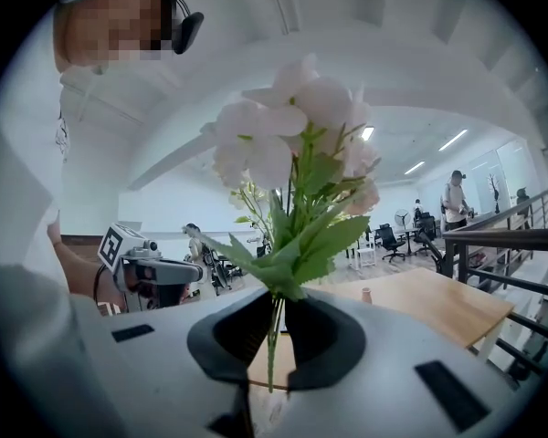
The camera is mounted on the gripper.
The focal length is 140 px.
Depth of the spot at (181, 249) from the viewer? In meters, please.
2.684 m
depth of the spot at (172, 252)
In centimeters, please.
253.1 cm
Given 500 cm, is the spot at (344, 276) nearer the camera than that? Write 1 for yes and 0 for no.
1
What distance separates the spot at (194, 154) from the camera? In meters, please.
1.272 m
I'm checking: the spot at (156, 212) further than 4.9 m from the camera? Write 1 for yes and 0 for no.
0
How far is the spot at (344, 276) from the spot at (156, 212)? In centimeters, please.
414.9 cm
